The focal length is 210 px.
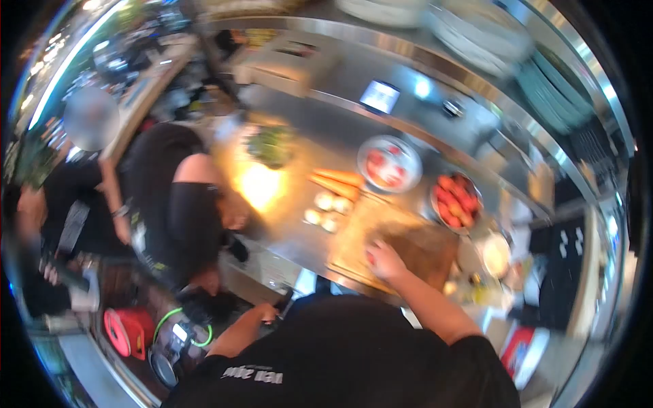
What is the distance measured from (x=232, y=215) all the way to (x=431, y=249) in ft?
2.440

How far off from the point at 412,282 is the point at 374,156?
1.574ft

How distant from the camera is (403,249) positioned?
69.7 cm

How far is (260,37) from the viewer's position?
0.635 meters

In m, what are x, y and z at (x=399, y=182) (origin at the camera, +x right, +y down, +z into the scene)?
(0.291, -0.078, 0.746)

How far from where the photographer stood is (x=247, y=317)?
1.931 feet

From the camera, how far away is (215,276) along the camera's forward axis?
65.6 centimetres

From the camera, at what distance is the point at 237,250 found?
1423 mm

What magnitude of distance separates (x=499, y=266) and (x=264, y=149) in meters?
0.977

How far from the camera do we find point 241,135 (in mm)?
784

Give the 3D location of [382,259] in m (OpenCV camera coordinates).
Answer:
(0.182, 0.168, 0.599)

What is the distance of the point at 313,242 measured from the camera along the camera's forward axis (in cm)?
77.7

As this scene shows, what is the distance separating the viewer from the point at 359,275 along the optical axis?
2.158 feet

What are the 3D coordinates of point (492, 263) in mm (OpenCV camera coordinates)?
(604, 214, 539)

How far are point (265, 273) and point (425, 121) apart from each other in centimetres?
135.7

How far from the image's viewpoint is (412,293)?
480mm
